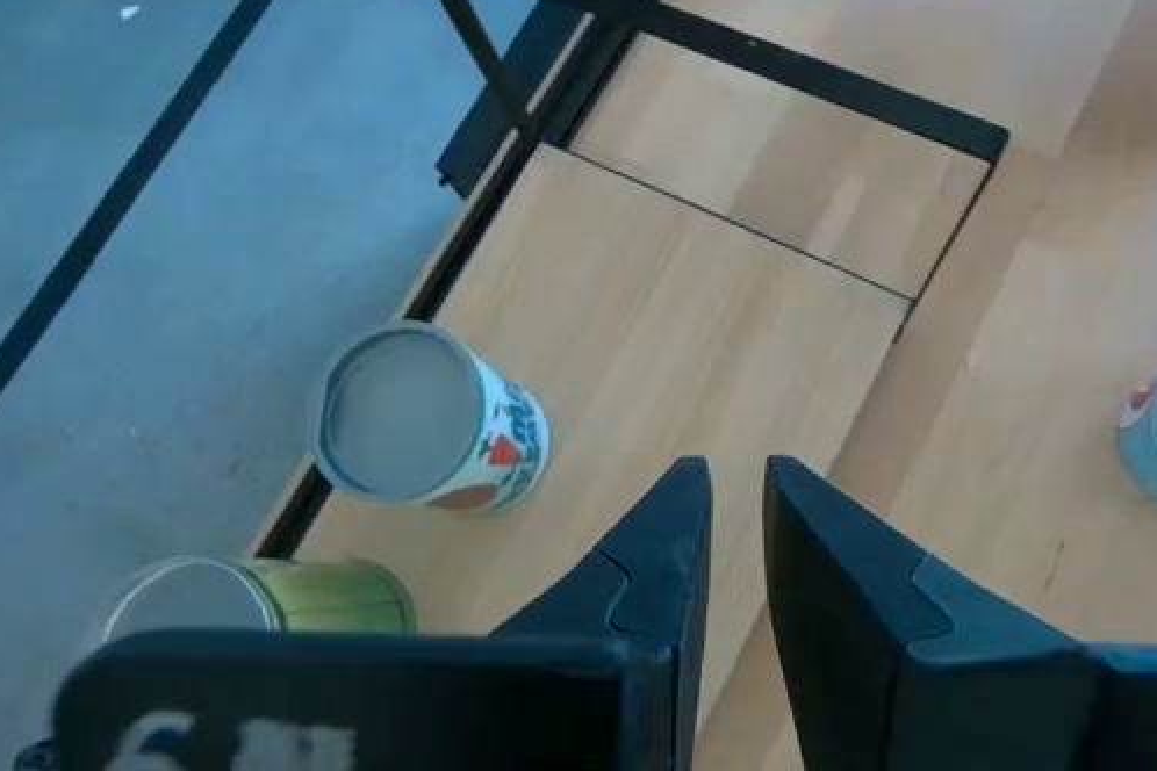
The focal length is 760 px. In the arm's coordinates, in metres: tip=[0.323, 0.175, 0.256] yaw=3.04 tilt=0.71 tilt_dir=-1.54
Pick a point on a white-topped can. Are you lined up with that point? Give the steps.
White-topped can: pixel (414, 419)
Going straight down, the gripper lands at: (751, 596)
Offset right in the picture ≈ -0.115 m
Offset up in the picture ≈ 0.055 m
Picture right, in the arm's axes = (cos(yaw), sin(yaw)) = (cos(3.04), sin(3.04)) = (-0.995, 0.101)
Picture up, in the arm's axes = (-sin(yaw), cos(yaw)) = (-0.101, -0.995)
Move = offset right × picture right + offset up × picture up = -0.115 × (-0.995, 0.101) + 0.055 × (-0.101, -0.995) = (0.109, -0.066) m
Target = tip + move = (0.323, 0.175) + (0.109, -0.066) = (0.432, 0.109) m
Distance to move = √(0.109² + (-0.066)²) = 0.127 m
Lined up (within 0.02 m)? 0.127 ≥ 0.02, so no
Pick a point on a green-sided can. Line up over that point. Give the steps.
Green-sided can: pixel (261, 600)
Going straight down, the gripper lands at: (751, 596)
Offset right in the picture ≈ -0.156 m
Offset up in the picture ≈ -0.007 m
Picture right, in the arm's axes = (cos(yaw), sin(yaw)) = (cos(3.04), sin(3.04)) = (-0.995, 0.101)
Picture up, in the arm's axes = (-sin(yaw), cos(yaw)) = (-0.101, -0.995)
Move = offset right × picture right + offset up × picture up = -0.156 × (-0.995, 0.101) + (-0.007) × (-0.101, -0.995) = (0.156, -0.009) m
Target = tip + move = (0.323, 0.175) + (0.156, -0.009) = (0.479, 0.166) m
Distance to move = √(0.156² + (-0.009)²) = 0.156 m
Lined up before the move (within 0.02 m)? 0.156 ≥ 0.02, so no
